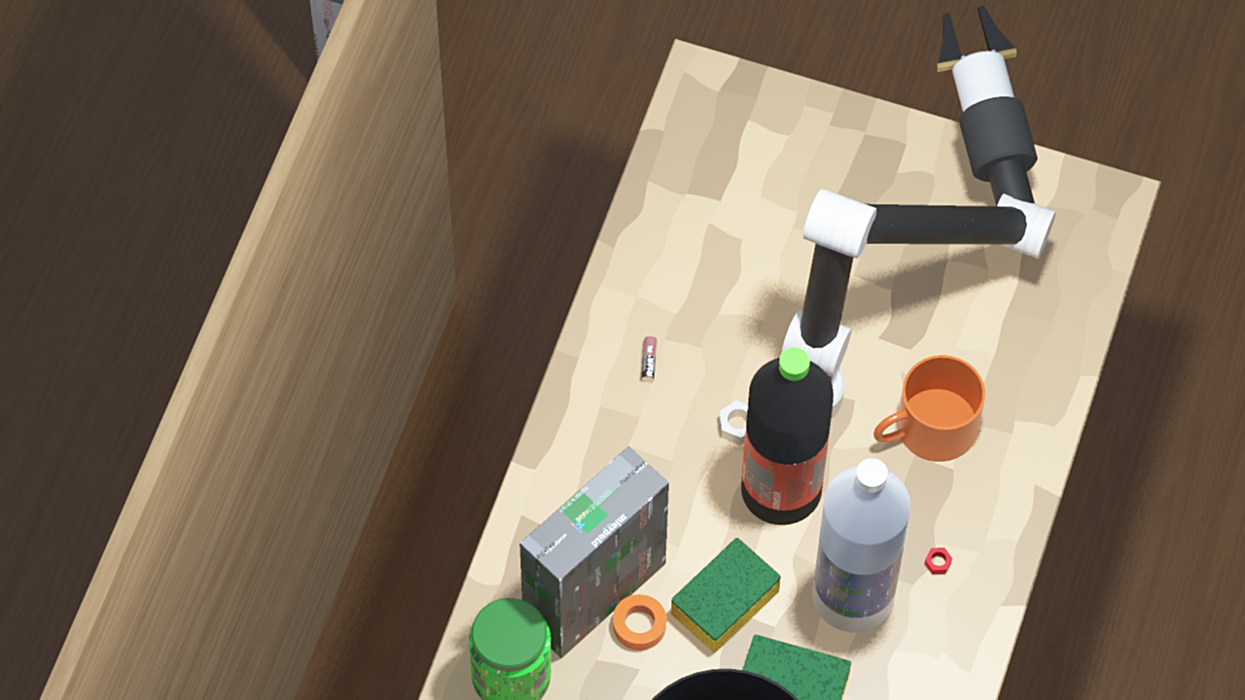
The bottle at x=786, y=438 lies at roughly 399 cm from the camera.
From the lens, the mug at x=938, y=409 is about 424 cm away.
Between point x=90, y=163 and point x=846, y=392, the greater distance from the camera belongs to point x=90, y=163.
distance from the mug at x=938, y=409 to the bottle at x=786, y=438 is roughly 31 cm
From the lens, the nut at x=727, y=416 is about 422 cm away.
